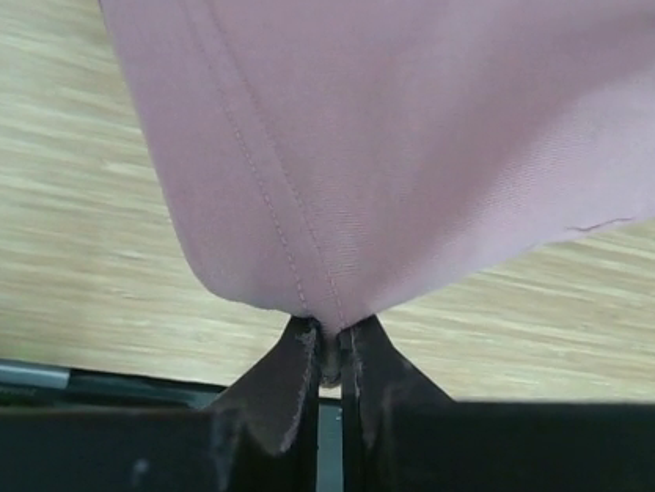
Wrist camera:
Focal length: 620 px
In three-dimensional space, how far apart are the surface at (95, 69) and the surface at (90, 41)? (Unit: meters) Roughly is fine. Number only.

0.01

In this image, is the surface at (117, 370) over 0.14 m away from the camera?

yes

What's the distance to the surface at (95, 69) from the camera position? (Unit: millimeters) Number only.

262

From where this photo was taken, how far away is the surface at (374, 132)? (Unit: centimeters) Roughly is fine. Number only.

26

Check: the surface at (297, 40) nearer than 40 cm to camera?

yes

